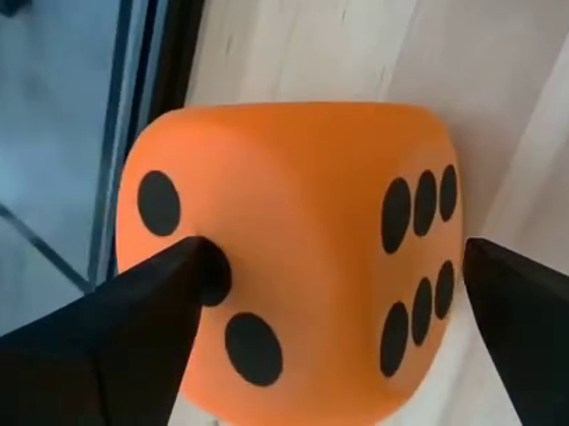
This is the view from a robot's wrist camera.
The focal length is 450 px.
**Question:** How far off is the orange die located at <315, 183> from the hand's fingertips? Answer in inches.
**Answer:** 1 inch.

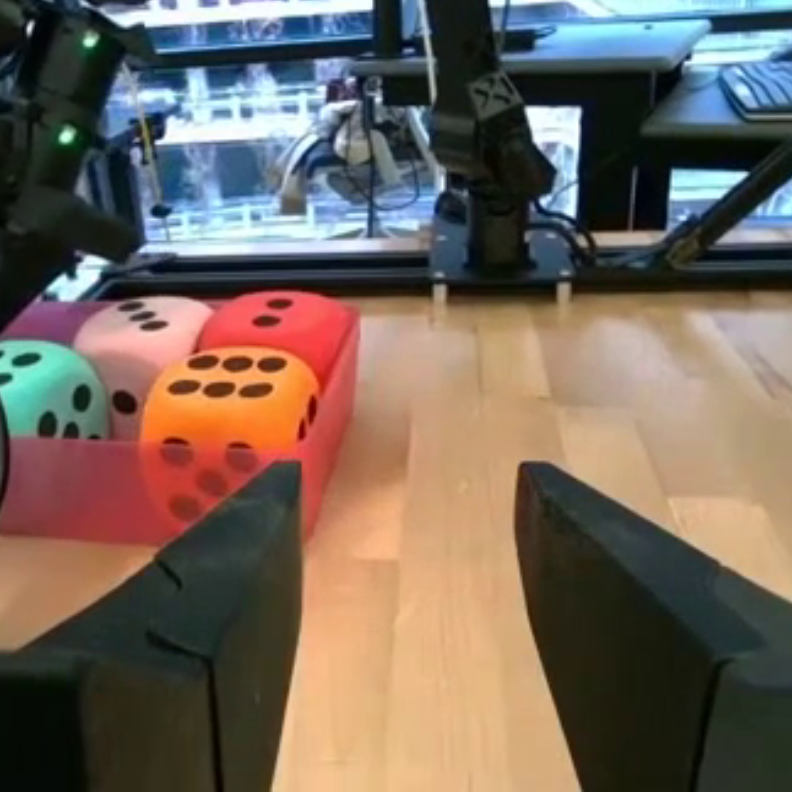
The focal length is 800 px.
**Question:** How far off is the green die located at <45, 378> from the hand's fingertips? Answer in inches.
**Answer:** 15 inches.

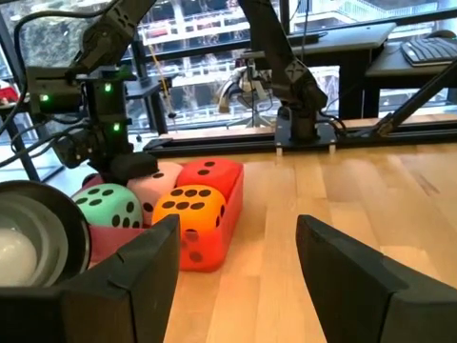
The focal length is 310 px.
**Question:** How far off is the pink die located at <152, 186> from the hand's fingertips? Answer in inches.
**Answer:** 14 inches.

